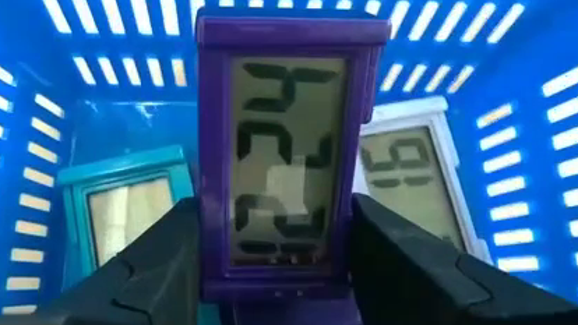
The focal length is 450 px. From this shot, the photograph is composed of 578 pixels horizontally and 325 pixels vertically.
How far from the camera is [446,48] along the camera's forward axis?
125 millimetres

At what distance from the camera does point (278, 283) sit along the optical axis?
97 mm

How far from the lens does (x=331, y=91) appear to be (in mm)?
83

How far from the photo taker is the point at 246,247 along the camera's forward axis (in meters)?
0.095

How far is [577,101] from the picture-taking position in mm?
115

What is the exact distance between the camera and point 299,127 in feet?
0.280

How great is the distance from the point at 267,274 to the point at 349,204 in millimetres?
23

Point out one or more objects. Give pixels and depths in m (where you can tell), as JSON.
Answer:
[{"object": "teal clock", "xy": [123, 211]}, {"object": "purple flat clock", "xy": [291, 176], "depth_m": 0.089}]

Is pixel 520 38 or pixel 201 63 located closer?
pixel 201 63

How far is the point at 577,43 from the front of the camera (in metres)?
0.112

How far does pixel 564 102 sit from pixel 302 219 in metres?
0.074

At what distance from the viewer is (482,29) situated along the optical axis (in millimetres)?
119

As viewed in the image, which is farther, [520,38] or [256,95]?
[520,38]

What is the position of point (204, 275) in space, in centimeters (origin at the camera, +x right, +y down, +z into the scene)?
(-1.8, 2.4, 9.6)

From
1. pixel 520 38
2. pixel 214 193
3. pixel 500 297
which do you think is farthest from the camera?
pixel 520 38

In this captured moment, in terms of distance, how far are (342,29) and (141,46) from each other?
59mm

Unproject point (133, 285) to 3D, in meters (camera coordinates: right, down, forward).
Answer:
(-0.023, 0.018, 0.065)

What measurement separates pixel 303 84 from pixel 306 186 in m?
0.021
